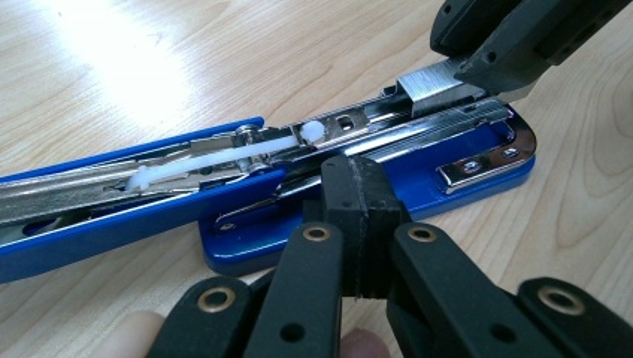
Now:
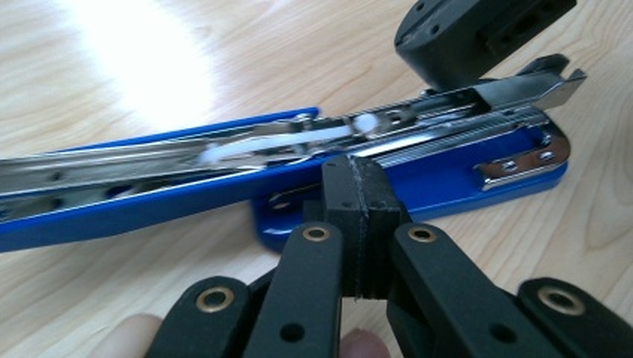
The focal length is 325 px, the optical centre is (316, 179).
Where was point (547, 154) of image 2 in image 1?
[510, 151]
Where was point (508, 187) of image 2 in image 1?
[473, 187]
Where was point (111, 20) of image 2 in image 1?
[55, 30]
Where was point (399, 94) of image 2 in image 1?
[361, 94]
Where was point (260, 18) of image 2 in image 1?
[215, 21]
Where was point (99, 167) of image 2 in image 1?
[10, 201]
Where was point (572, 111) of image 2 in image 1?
[540, 101]
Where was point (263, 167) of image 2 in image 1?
[198, 189]
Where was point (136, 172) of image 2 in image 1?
[55, 203]
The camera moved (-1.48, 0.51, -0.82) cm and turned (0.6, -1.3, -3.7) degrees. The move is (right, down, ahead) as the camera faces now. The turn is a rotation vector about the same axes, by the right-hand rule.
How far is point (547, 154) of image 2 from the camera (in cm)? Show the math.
In image 1: (510, 151)
Lens distortion: small
Without the rotation = (510, 151) rotated by (-0.6, 1.3, 3.7) degrees = (521, 167)
Shift in x = 521 - 547 = -26 px
Pixels from centre = 521 - 316 = 205 px
Depth = (focal length * move right - pixels from centre * move ahead) / shift = (325 * (-1.48) - 205 * (-0.82)) / (-26) = (-481 - (-168.1)) / (-26) = -312.9 / (-26) = 12.0 cm
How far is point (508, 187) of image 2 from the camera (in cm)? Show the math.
In image 1: (473, 187)
Lens distortion: small
Without the rotation = (473, 187) rotated by (-0.6, 1.3, 3.7) degrees = (481, 201)
Shift in x = 481 - 508 = -27 px
Pixels from centre = 481 - 316 = 165 px
Depth = (focal length * move right - pixels from centre * move ahead) / shift = (325 * (-1.48) - 165 * (-0.82)) / (-27) = (-481 - (-135.3)) / (-27) = -345.7 / (-27) = 12.8 cm
